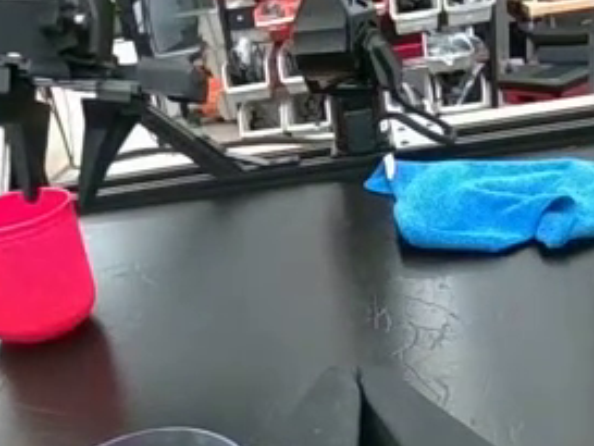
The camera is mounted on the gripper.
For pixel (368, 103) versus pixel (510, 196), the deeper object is pixel (368, 103).
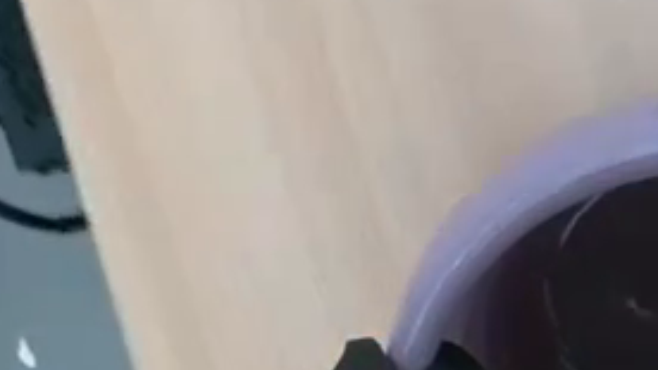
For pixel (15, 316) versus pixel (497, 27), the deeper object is pixel (15, 316).
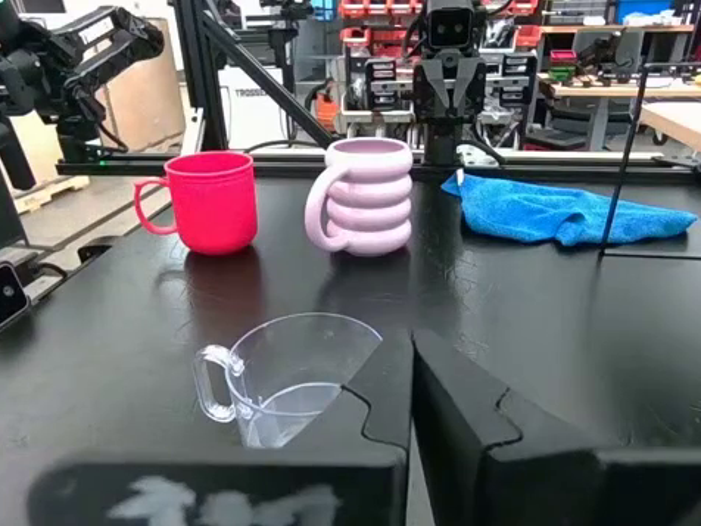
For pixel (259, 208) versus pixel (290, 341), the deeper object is pixel (259, 208).
